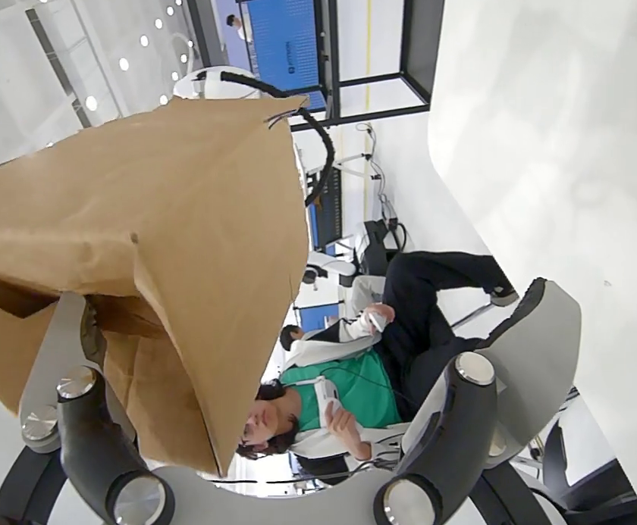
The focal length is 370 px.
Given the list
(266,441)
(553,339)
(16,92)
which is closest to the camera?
(553,339)

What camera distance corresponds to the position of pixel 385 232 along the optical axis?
268.2 cm

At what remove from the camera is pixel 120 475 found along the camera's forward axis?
6.0 centimetres

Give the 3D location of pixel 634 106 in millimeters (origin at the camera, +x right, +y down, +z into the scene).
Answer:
(176, -87, 206)

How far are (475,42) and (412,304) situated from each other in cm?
85.0

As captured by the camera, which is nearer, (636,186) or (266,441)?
(636,186)

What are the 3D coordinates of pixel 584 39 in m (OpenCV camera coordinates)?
(0.165, -0.139, 0.228)

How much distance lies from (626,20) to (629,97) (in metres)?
0.041

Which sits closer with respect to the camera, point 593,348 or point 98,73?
point 593,348

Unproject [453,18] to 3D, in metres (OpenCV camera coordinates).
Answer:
(0.140, -0.256, 0.385)

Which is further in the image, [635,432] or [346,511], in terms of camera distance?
[635,432]

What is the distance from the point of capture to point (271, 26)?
10.094 ft

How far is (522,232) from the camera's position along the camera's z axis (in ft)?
1.121

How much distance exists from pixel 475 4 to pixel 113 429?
426mm

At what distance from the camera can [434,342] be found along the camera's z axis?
3.636 ft

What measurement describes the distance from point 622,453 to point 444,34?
42.5cm

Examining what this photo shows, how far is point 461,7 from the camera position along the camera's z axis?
362mm

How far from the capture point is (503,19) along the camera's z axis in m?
0.303

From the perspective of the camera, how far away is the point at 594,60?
0.740 feet

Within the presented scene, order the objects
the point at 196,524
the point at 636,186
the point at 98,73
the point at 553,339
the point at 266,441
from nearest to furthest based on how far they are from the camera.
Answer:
the point at 196,524 < the point at 553,339 < the point at 636,186 < the point at 266,441 < the point at 98,73

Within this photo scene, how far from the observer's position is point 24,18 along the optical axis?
3.518m

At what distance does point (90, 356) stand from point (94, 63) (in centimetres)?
572.8

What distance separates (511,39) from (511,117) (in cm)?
6.3
